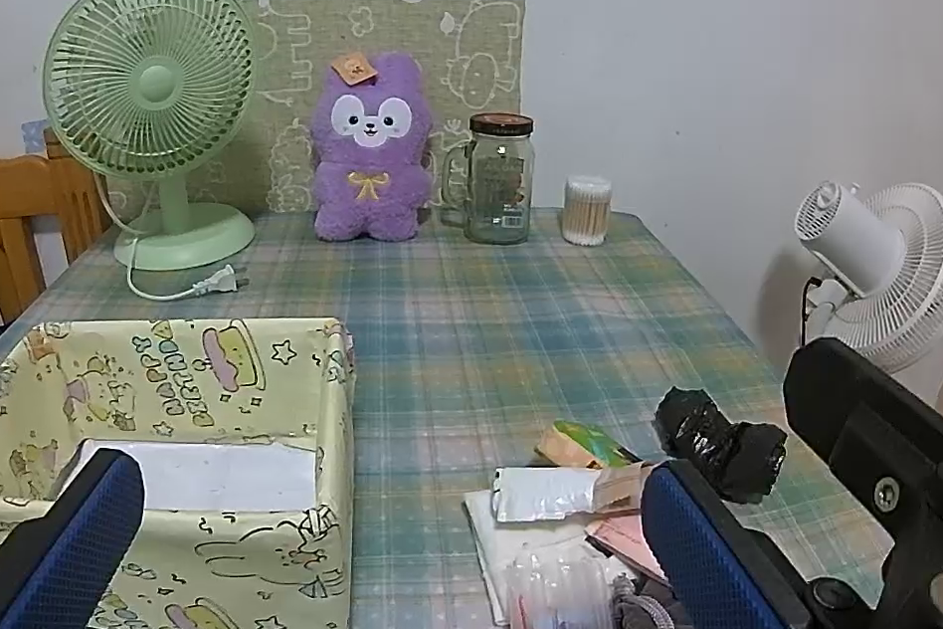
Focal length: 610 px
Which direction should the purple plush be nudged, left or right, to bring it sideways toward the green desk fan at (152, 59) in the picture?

Left.

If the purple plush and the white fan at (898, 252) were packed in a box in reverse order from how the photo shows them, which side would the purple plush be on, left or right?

Right.

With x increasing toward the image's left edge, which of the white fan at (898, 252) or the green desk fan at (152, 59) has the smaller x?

The white fan.

